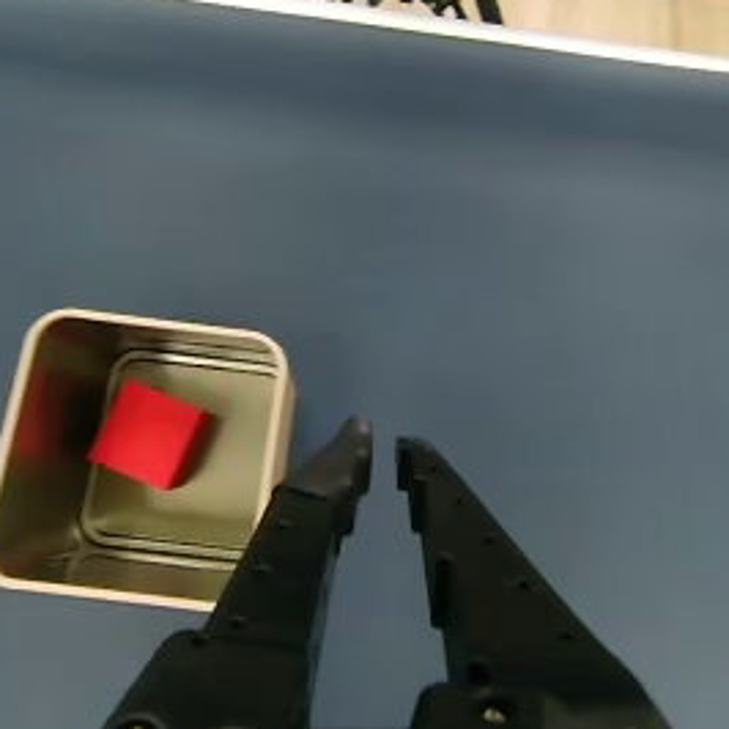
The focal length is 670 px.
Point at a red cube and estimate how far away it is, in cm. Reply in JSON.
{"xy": [149, 437], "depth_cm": 26.5}
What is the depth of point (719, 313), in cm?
31.1
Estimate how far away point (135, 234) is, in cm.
31.5
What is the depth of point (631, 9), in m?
1.052
